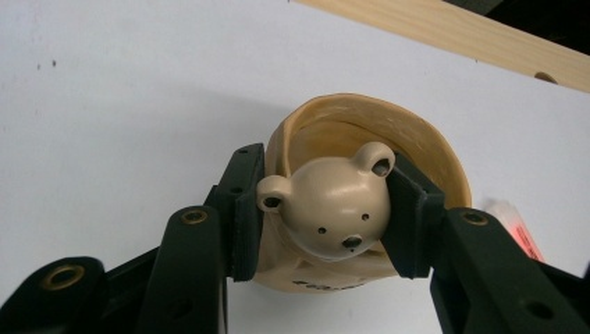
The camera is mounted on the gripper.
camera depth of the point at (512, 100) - 0.301 m
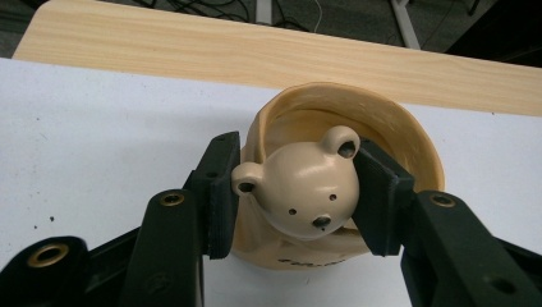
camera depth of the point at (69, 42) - 0.216 m
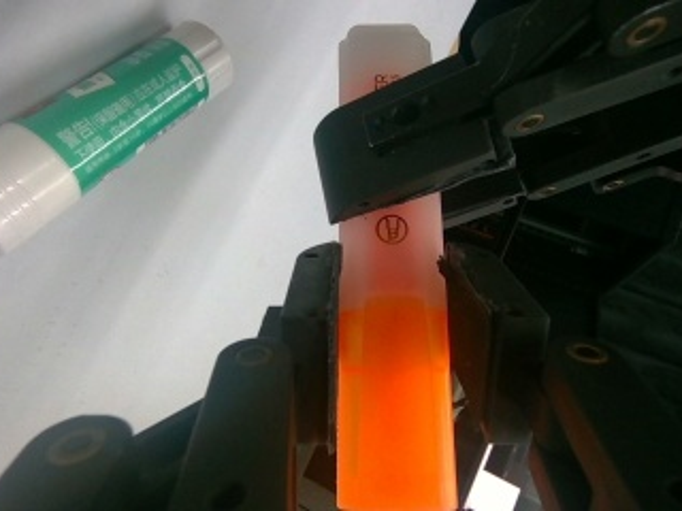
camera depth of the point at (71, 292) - 0.169 m
